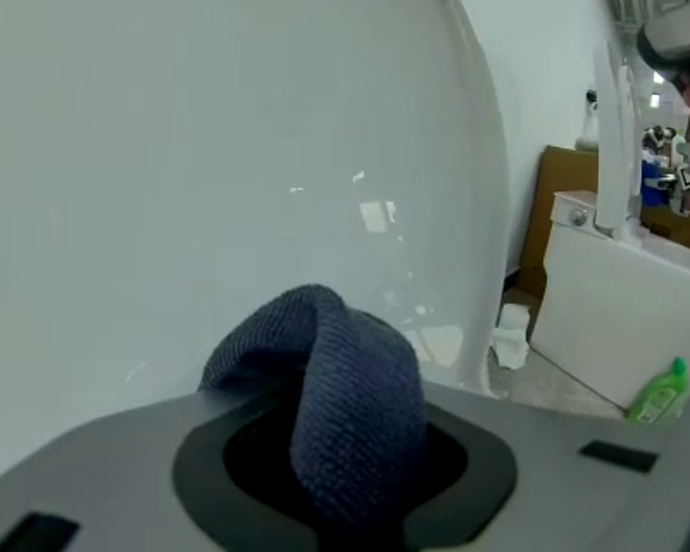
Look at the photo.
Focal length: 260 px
Q: Could you estimate how much farther pixel (x=542, y=226) is from the camera than pixel (x=528, y=111)?
A: About 9.4 in
Q: What is the distance between pixel (x=495, y=342) and pixel (x=528, y=111), measured point to point?
A: About 32.2 in
Q: How far away from the viewer does pixel (x=526, y=145) sit?
A: About 30.3 in
Q: What is the true 3D distance from pixel (x=554, y=242) to pixel (x=545, y=87)?
A: About 26.8 in
Q: Give the depth of pixel (x=545, y=87) relative to the camera.
A: About 28.4 in
Q: Compute the depth of pixel (x=495, y=342) in camera coordinates.
A: About 31.1 in
